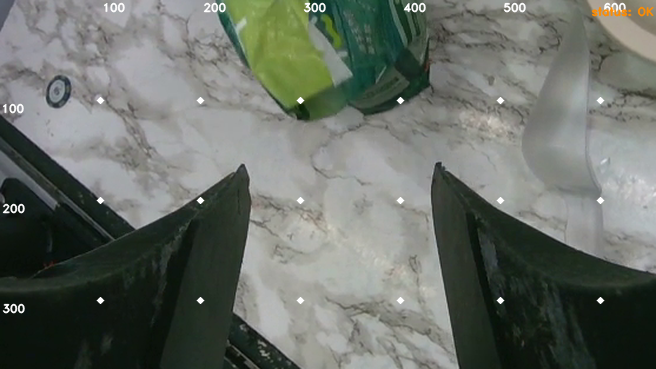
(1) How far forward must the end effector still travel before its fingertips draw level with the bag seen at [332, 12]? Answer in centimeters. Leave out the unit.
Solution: 10.2
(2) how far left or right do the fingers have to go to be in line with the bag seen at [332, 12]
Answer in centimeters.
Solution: left: 0.6
